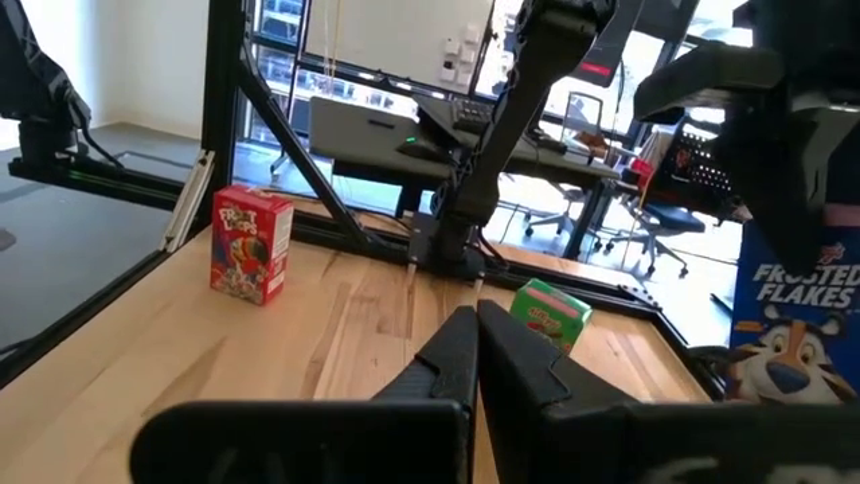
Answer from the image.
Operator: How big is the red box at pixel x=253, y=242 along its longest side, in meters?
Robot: About 0.127 meters, I think.
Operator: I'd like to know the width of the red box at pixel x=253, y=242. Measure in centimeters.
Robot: Best guess: 8.1 centimeters.
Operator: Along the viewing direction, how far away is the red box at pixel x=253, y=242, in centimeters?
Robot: Looks like 47.5 centimeters.
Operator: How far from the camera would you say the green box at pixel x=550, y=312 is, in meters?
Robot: 0.433 meters.
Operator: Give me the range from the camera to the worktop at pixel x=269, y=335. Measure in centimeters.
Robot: Roughly 46.5 centimeters.
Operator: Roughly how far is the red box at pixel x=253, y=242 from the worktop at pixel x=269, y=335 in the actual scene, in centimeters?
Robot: My estimate is 10.2 centimeters.
